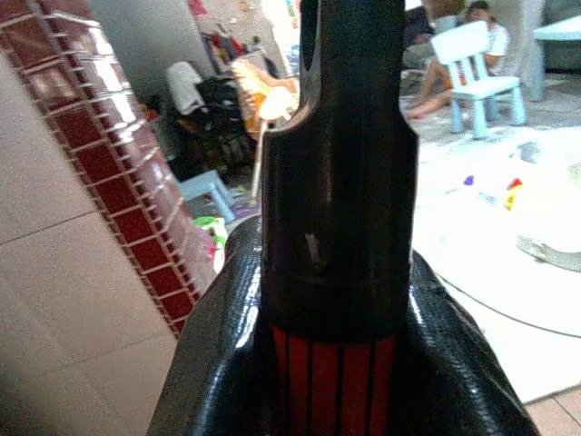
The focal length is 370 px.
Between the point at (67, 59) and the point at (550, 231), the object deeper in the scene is the point at (550, 231).
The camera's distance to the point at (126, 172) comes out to 511 mm.
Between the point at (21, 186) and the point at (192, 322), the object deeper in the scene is the point at (21, 186).
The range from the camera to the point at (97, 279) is 564 mm.
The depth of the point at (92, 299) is 578 mm.
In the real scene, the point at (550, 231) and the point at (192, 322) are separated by 1399 mm, point to point.
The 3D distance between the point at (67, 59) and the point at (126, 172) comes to 152 mm.
